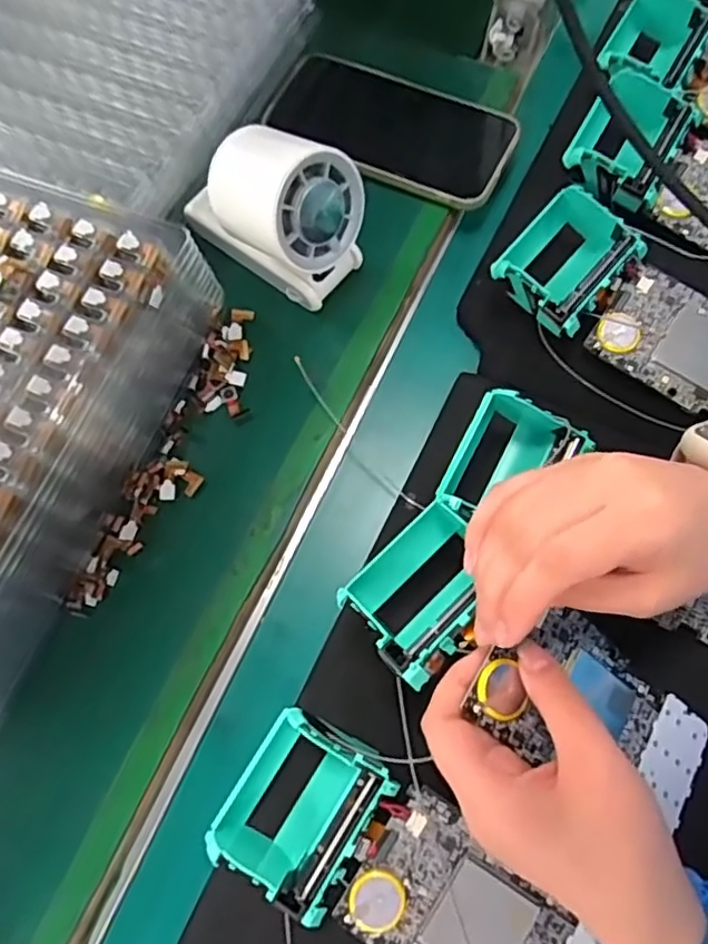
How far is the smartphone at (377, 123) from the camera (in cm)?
42.9
